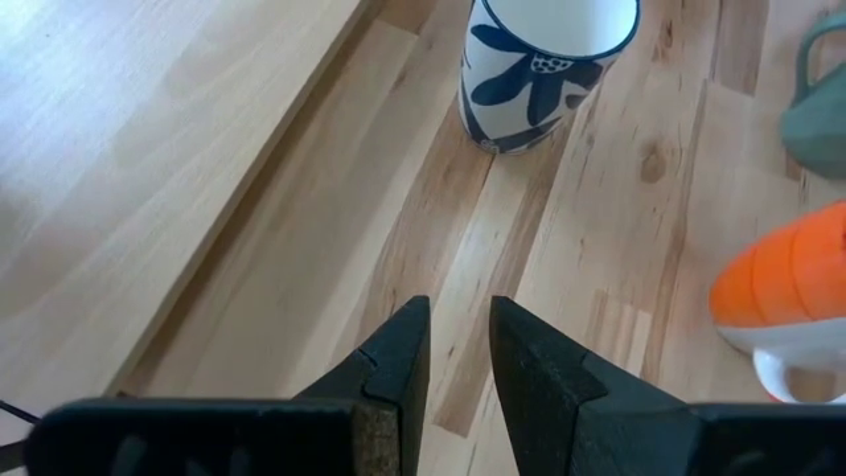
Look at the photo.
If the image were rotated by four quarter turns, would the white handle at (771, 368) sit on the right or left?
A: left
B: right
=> B
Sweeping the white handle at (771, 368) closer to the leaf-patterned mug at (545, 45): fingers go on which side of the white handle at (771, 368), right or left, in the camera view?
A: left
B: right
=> B
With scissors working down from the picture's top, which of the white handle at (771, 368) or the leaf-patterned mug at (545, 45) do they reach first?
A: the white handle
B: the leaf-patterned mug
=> B
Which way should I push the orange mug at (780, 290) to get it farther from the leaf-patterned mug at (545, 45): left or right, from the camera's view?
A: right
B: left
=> A
